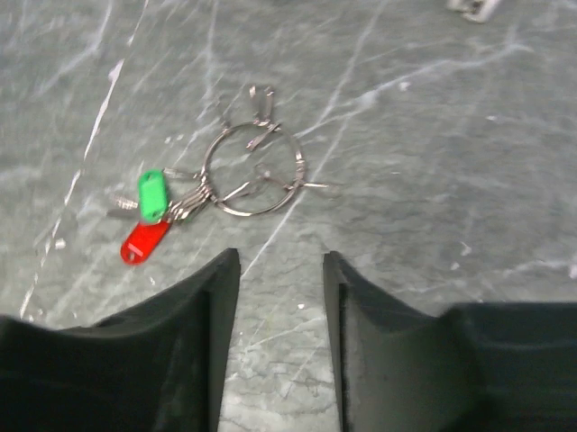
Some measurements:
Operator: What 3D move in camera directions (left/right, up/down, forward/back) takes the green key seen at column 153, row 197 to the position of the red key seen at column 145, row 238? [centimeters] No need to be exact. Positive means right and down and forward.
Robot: -1, 3, 0
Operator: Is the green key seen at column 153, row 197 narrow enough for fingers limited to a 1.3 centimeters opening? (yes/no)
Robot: no
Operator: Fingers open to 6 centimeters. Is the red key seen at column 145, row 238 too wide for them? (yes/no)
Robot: no
